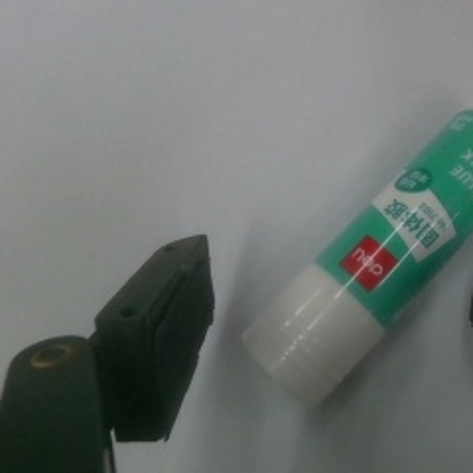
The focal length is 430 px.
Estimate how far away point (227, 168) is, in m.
0.133
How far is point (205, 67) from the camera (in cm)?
14.0
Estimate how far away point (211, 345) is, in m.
0.123
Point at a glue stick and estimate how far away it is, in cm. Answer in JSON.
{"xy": [328, 318], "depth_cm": 10.1}
